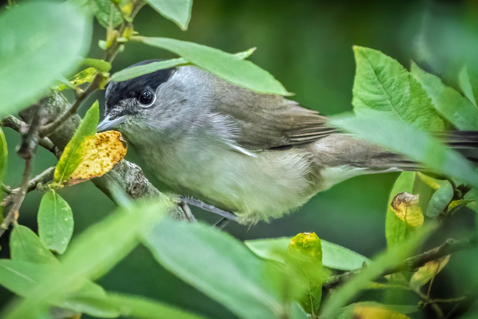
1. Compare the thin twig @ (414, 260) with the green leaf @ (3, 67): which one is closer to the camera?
the green leaf
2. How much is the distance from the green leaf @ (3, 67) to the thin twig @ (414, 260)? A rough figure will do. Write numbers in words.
eighteen centimetres
